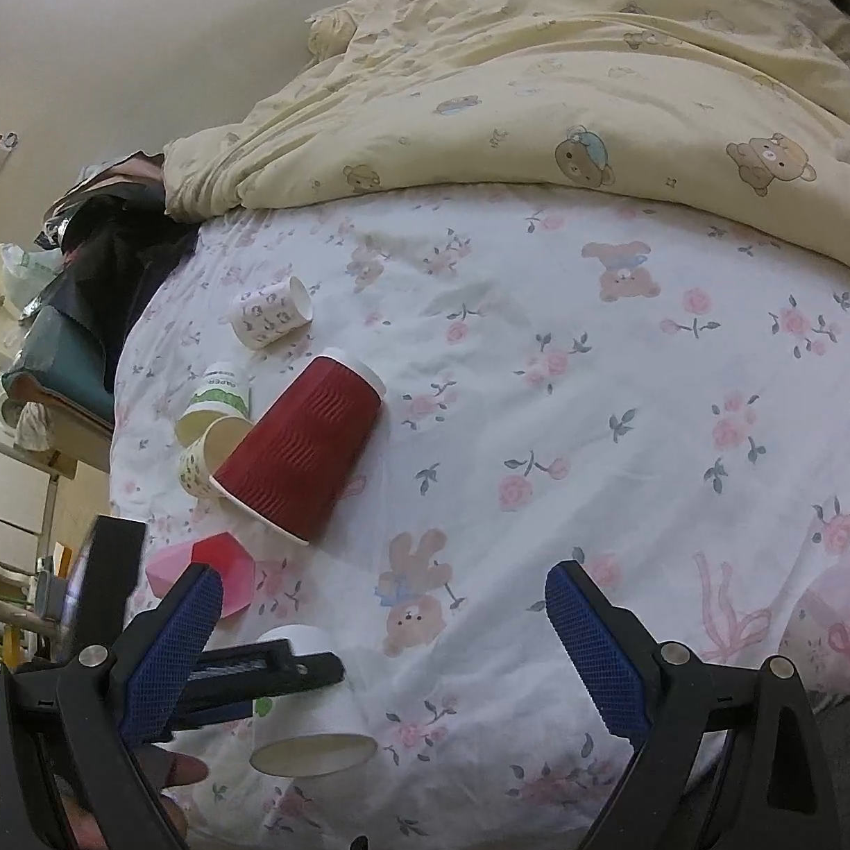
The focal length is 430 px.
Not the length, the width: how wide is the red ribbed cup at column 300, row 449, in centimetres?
7.5 cm
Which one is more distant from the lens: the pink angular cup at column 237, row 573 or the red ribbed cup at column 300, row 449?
The pink angular cup
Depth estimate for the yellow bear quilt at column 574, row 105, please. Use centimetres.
24.7 cm
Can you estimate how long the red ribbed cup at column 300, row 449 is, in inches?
4.7 in
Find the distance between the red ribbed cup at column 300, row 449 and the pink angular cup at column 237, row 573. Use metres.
0.128 m
